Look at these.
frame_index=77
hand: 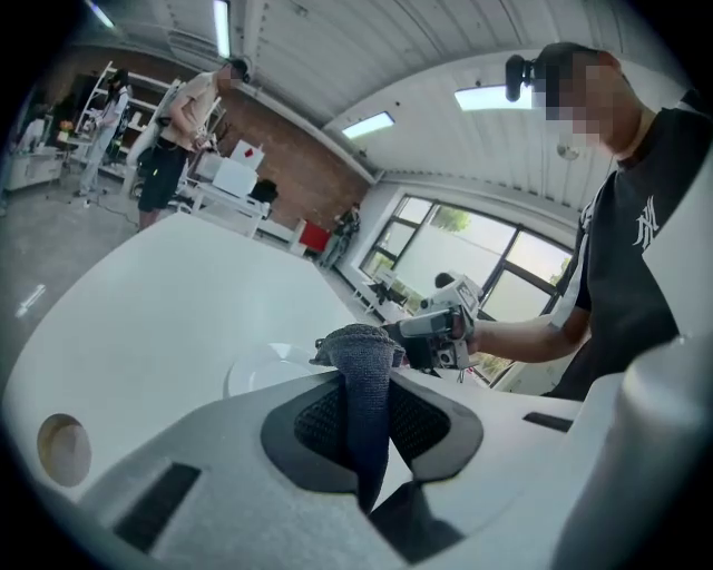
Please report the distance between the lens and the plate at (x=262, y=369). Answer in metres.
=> 0.20 meters
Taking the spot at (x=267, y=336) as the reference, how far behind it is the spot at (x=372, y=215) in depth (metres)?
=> 3.68 meters
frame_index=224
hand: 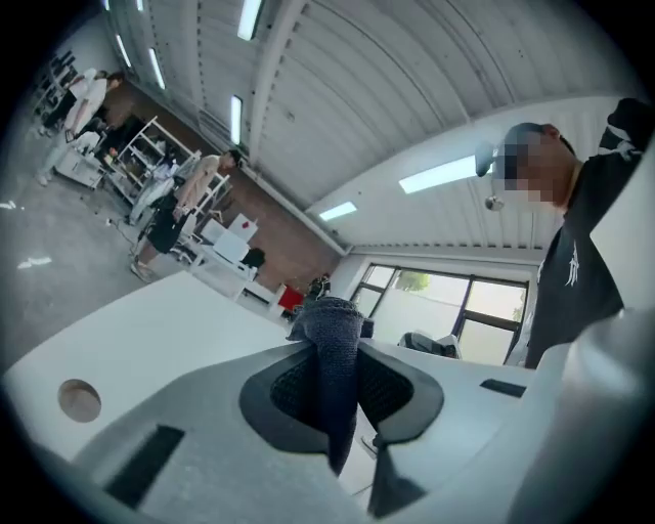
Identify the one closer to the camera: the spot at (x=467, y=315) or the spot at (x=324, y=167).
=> the spot at (x=467, y=315)
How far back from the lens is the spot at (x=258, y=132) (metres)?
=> 2.33 meters
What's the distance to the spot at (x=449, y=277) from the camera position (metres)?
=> 2.46 meters
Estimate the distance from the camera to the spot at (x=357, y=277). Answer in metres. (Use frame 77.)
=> 3.87 meters
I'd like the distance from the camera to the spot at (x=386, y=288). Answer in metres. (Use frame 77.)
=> 3.02 meters
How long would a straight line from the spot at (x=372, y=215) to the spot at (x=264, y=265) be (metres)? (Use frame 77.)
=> 3.87 meters
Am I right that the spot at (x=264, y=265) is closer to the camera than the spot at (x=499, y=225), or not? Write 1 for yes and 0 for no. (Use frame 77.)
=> 1
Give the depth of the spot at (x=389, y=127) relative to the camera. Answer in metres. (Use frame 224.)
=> 1.36 meters
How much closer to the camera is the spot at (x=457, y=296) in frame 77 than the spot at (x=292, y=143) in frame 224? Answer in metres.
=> 2.09 meters
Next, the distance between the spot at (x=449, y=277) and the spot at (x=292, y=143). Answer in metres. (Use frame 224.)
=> 3.78 meters
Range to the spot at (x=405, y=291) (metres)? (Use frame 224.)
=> 3.05 meters
